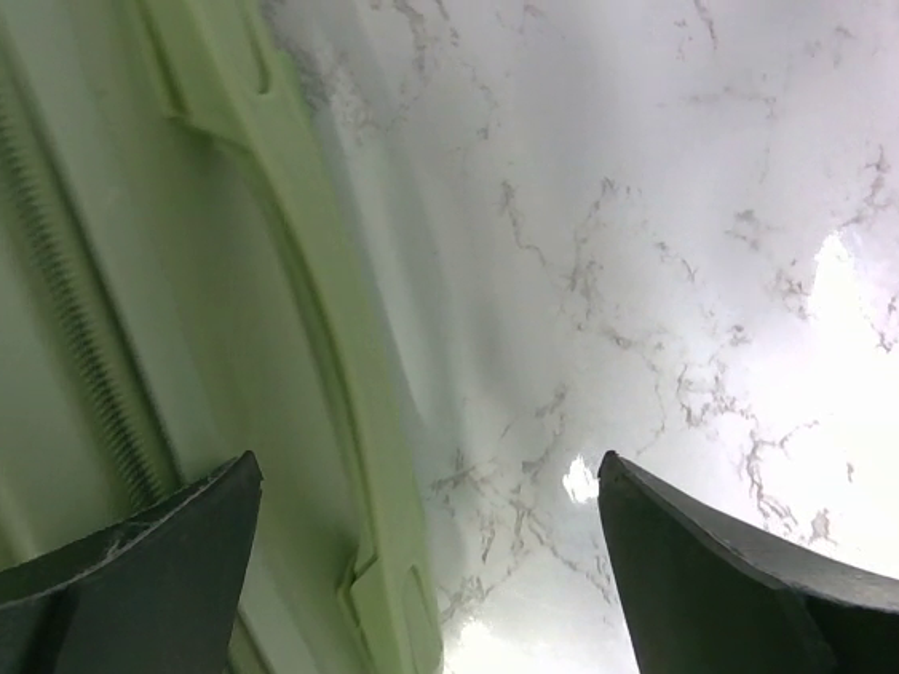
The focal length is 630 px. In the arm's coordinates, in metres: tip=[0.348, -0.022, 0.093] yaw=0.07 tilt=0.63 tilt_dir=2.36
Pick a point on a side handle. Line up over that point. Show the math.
Side handle: at (328, 368)
Where the gripper would land: (531, 358)
Offset right in the image ~ -0.023 m
Offset up in the image ~ 0.025 m
Image right, in the arm's axes = (cos(yaw), sin(yaw)) = (cos(0.07), sin(0.07)) = (0.998, 0.070)
Image up, in the arm's axes = (-sin(yaw), cos(yaw)) = (-0.070, 0.998)
Move = offset right * image right + offset up * image up = -0.023 * (0.998, 0.070) + 0.025 * (-0.070, 0.998) = (-0.025, 0.023) m
New position = tip + move = (0.348, -0.022) + (-0.025, 0.023) = (0.323, 0.001) m
Length of the move = sqrt((-0.025)**2 + 0.023**2) = 0.034 m
Lined up already (within 0.02 m)? 0.034 >= 0.02, so no
